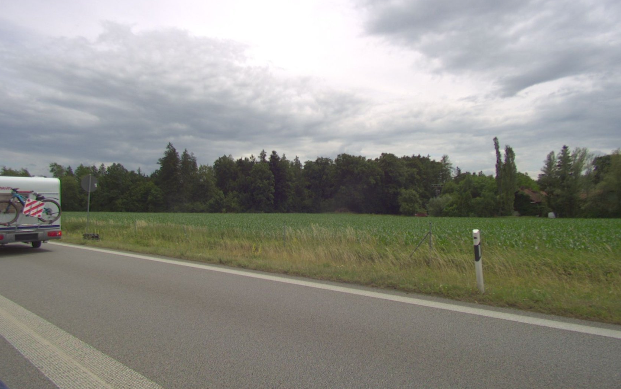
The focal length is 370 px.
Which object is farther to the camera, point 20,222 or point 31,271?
point 20,222

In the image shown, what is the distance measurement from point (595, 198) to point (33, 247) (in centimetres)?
10017

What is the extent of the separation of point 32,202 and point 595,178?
10028 cm

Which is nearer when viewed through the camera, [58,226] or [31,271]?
[31,271]

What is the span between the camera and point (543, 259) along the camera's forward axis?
10427 mm

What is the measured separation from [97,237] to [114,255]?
5778 millimetres

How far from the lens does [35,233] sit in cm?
1002

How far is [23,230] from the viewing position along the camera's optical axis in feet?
32.2

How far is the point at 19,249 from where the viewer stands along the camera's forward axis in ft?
31.8

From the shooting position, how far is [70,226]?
10.5 m

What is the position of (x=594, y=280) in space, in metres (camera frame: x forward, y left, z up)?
(8.92, -6.51, -1.93)

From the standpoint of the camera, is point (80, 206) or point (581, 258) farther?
point (581, 258)

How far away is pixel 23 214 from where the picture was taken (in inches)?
387

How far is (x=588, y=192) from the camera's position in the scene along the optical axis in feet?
274

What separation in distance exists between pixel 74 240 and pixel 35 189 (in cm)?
189

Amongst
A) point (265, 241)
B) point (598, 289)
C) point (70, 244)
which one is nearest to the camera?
point (598, 289)

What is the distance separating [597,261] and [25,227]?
49.0 ft

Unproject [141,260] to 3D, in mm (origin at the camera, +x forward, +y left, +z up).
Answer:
(10131, 4748, -1798)

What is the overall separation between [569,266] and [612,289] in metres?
2.52

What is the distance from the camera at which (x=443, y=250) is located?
13664mm

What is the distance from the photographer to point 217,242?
1836cm

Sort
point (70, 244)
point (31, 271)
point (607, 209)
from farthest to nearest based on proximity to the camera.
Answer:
1. point (607, 209)
2. point (70, 244)
3. point (31, 271)

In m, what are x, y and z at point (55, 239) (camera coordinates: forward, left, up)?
(10.38, 7.43, -1.29)
